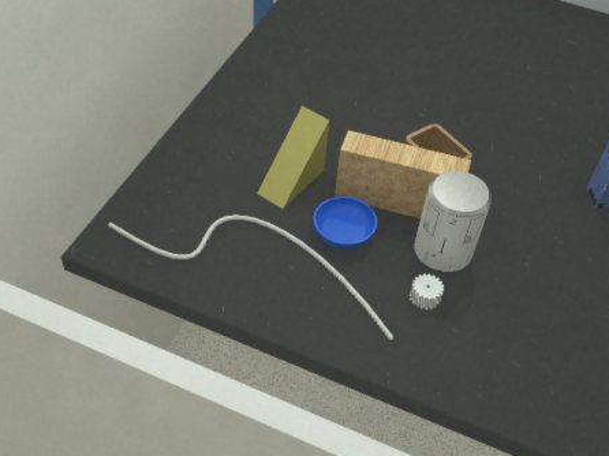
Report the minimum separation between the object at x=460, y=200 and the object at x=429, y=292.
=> 0.024 m
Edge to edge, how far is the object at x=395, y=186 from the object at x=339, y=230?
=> 0.017 m
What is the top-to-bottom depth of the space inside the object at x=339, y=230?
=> 0.019 m
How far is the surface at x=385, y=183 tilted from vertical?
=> 0°
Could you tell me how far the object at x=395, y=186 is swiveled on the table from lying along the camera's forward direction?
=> 76°
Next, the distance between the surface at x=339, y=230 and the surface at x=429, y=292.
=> 0.151 m
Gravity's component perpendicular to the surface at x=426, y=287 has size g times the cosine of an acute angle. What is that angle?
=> 0°
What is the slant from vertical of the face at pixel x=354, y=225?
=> 89°
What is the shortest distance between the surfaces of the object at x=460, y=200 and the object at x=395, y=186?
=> 0.008 m
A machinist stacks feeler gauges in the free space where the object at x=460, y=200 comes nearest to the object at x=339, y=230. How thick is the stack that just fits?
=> 0.052 m
